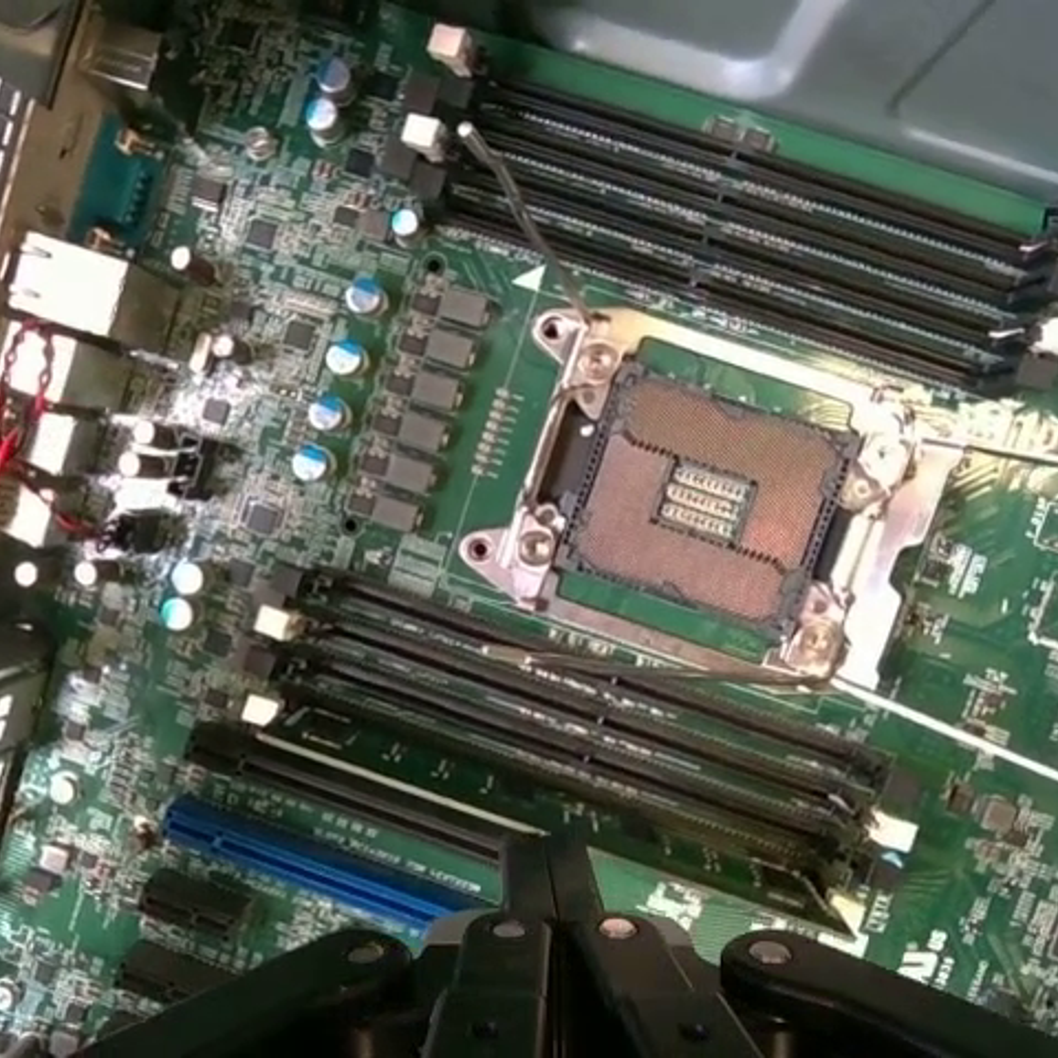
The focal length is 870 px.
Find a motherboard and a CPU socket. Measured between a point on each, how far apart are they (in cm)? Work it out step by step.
Motherboard: at (752, 563), depth ≈ 20.7 cm
CPU socket: at (748, 516), depth ≈ 20.7 cm
Gap in the image plane ≈ 1.1 cm
Depth gap = 20.7 - 20.7 = 0.0 cm
Total distance = √(gap in the image plane² + depth gap²) = √(1.1² + 0.0²) = 1.1 cm
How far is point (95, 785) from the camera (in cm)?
22.4
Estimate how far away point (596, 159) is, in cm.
20.3
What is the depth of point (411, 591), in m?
0.215
